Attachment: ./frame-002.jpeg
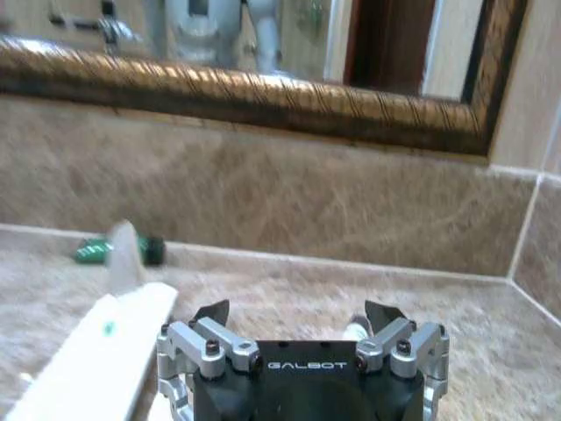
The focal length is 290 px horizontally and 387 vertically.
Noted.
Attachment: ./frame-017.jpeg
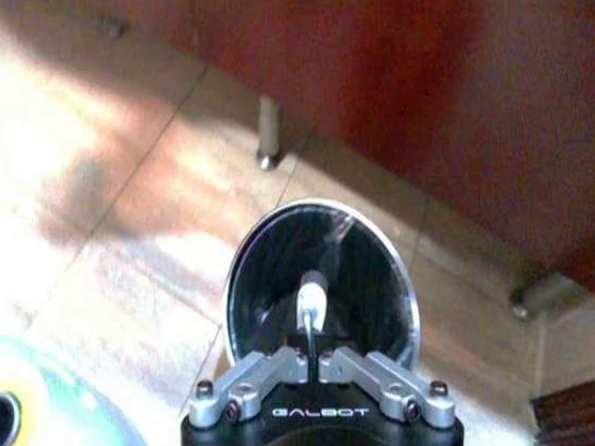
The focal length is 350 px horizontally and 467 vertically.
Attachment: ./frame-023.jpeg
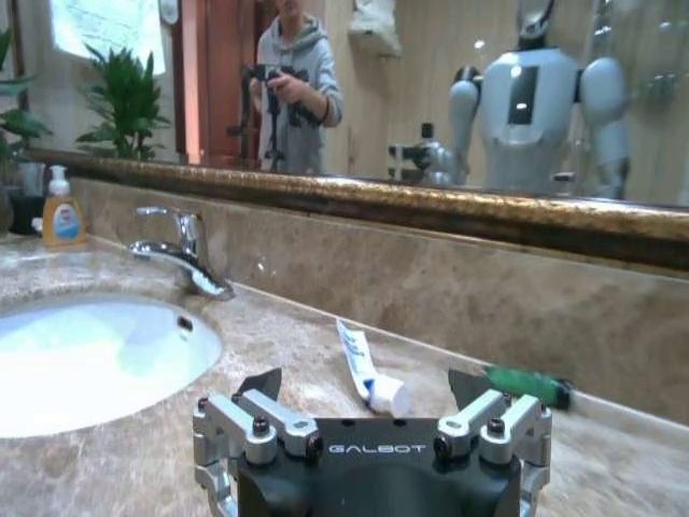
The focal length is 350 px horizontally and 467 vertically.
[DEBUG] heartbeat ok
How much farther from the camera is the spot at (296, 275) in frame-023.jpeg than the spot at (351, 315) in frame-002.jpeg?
328 millimetres
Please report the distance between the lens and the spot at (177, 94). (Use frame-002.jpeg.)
331 millimetres
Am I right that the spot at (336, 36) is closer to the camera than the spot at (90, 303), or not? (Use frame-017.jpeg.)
yes
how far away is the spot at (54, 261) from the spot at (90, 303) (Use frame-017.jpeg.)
116 millimetres
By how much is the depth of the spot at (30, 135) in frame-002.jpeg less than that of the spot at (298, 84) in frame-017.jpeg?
263 millimetres
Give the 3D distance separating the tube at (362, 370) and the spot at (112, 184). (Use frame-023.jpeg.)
886 millimetres
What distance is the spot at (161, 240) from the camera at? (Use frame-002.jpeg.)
345 millimetres
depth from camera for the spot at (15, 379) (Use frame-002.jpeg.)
215 millimetres
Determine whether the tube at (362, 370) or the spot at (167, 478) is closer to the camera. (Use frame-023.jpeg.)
the spot at (167, 478)
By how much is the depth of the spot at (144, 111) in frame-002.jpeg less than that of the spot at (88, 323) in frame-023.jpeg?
227 millimetres
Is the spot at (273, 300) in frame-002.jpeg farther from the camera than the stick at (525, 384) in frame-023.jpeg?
no
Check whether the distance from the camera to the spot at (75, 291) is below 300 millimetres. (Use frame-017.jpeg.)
no
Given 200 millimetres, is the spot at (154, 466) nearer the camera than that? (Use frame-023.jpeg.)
no
